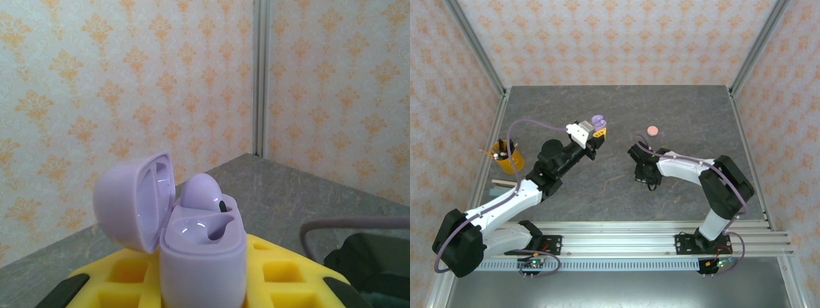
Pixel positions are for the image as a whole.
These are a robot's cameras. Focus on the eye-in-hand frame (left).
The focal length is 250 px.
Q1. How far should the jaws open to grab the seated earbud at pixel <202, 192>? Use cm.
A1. Around 1.2 cm across.

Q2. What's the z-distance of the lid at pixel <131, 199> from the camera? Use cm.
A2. It's about 5.4 cm away.

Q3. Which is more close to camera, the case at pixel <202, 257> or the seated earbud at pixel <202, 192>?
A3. The case sits closer.

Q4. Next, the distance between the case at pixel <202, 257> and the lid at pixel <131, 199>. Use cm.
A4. Best guess: 1.9 cm.

